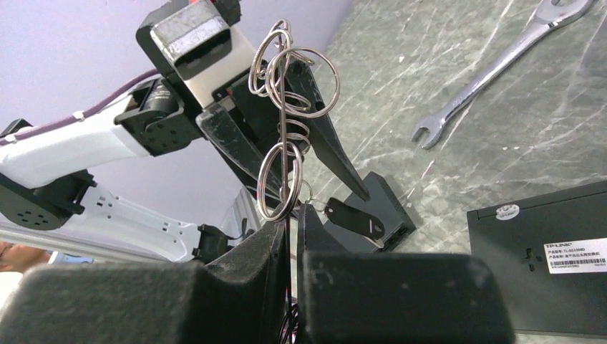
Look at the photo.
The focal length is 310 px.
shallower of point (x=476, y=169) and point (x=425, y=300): point (x=425, y=300)
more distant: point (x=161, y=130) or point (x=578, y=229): point (x=161, y=130)
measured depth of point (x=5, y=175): 36.2 cm
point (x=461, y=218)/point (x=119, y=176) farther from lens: point (x=119, y=176)
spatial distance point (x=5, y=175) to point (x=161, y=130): 21.7 cm
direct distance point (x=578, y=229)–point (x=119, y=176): 86.4 cm
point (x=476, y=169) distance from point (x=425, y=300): 34.0 cm
